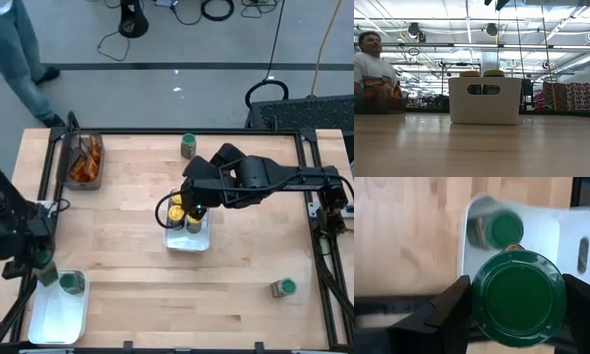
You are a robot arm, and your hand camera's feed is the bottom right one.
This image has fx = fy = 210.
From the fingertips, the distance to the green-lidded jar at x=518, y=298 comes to 0.02 meters.
